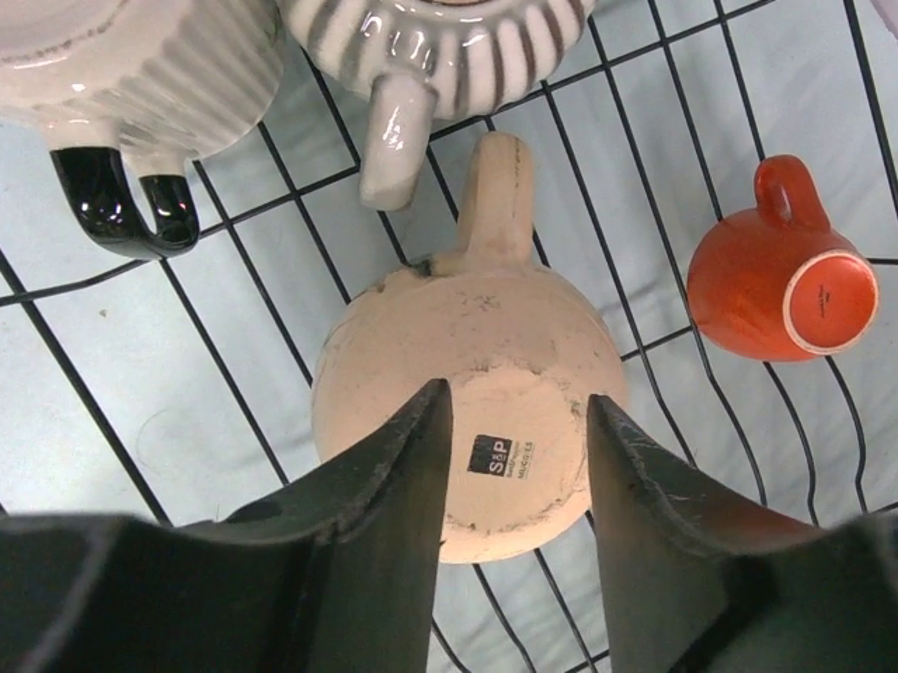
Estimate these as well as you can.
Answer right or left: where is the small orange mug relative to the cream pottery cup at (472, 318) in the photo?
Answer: Right
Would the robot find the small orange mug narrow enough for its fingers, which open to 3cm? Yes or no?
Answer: No
